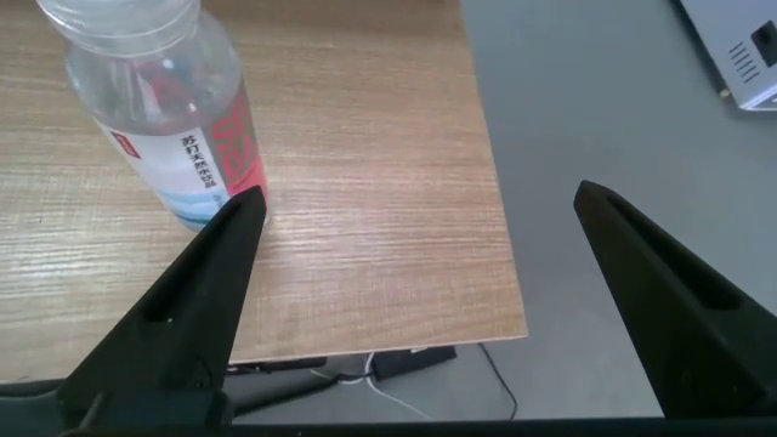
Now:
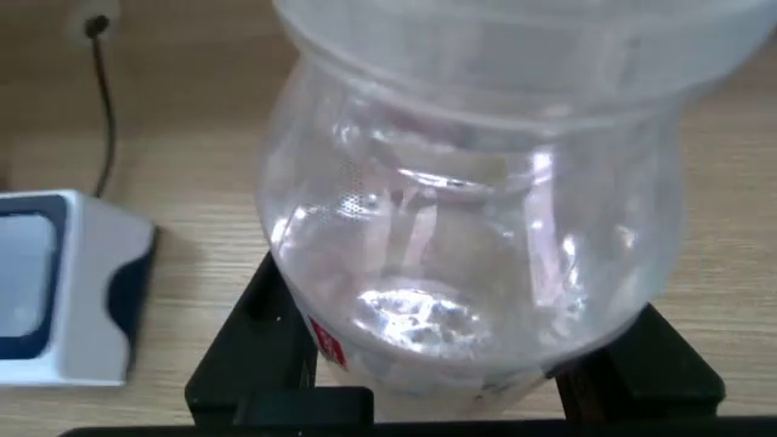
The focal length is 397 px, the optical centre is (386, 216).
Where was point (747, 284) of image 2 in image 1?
[390, 145]
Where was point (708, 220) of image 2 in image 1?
[372, 103]
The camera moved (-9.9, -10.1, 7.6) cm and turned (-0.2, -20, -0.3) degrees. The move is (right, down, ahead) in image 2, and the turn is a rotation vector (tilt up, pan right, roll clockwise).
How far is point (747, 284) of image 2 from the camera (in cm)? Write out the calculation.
In image 1: (390, 145)
Lens distortion: small
With the camera's turn undone = (390, 145) rotated by (0.2, 20, 0.3) degrees = (536, 139)
Disparity in x = 536 - 747 = -211 px
Pixels from centre = 536 - 386 = 150 px
Depth = (focal length * move right - pixels from centre * move ahead) / disparity = (397 * (-9.9) - 150 * 7.6) / (-211) = (-3930.3 - 1140) / (-211) = -5070.3 / (-211) = 24.0 cm
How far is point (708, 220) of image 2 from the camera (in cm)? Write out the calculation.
In image 1: (372, 103)
Lens distortion: small
With the camera's turn undone = (372, 103) rotated by (0.2, 20, 0.3) degrees = (516, 96)
Disparity in x = 516 - 708 = -192 px
Pixels from centre = 516 - 386 = 130 px
Depth = (focal length * move right - pixels from centre * move ahead) / disparity = (397 * (-9.9) - 130 * 7.6) / (-192) = (-3930.3 - 988) / (-192) = -4918.3 / (-192) = 25.6 cm
